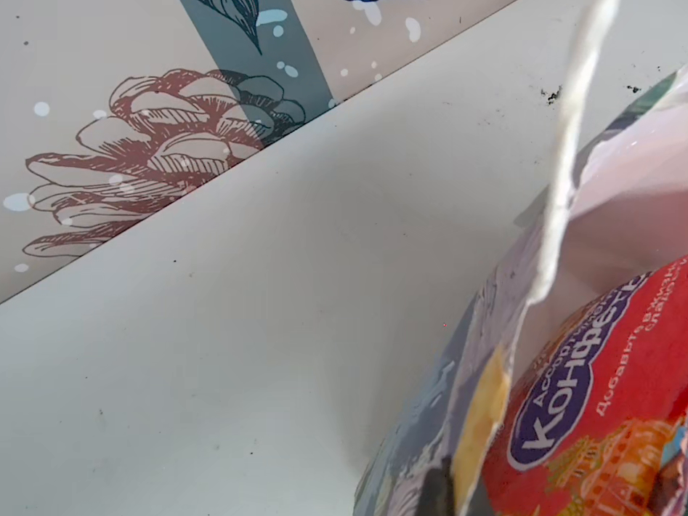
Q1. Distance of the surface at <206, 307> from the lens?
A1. ~45.4 centimeters

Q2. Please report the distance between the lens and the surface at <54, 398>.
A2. ~45.2 centimeters

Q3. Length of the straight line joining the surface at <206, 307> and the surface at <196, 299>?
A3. ~1.4 centimeters

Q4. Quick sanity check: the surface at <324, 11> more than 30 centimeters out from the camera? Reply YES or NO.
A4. YES

